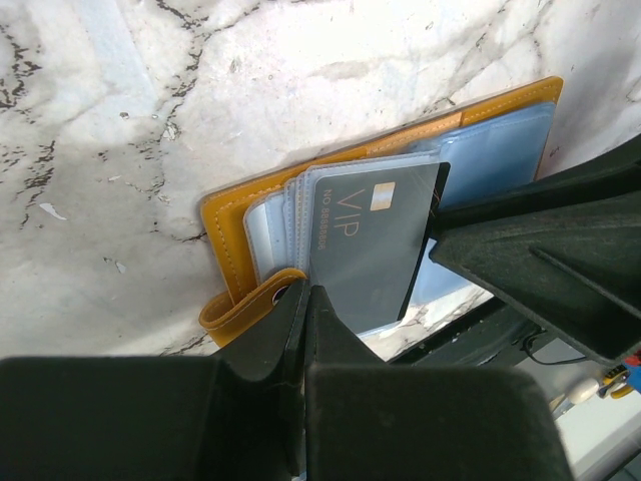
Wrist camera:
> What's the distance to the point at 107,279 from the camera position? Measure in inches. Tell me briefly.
Estimated at 4.7 inches.
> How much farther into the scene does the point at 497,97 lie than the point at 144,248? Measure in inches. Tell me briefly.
That's about 1.4 inches.
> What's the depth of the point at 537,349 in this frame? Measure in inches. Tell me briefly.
It's roughly 15.0 inches from the lens.
